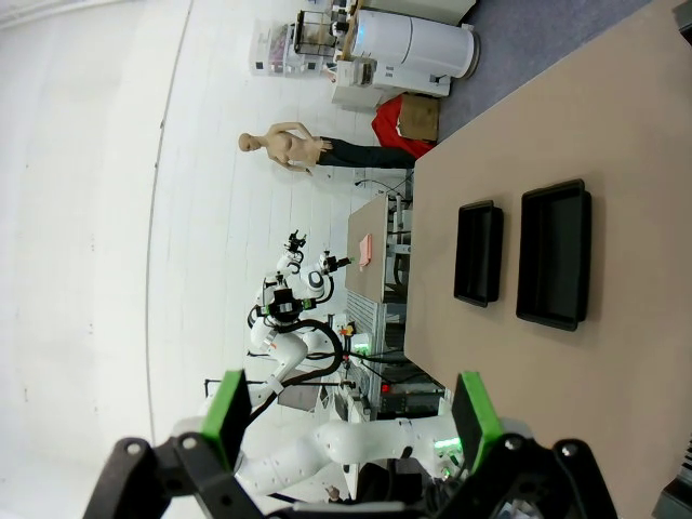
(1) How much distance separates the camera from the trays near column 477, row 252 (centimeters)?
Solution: The trays near column 477, row 252 sits about 73.9 cm away.
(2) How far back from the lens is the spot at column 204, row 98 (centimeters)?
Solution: The spot at column 204, row 98 sits about 341.0 cm away.
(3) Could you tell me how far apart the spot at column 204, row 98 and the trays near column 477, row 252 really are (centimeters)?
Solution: Looks like 355.5 cm.
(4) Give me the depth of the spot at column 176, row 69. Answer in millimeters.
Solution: The depth is 3334 mm.
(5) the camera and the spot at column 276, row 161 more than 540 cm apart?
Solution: no
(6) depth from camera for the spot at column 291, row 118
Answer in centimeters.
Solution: Close to 361.4 cm.
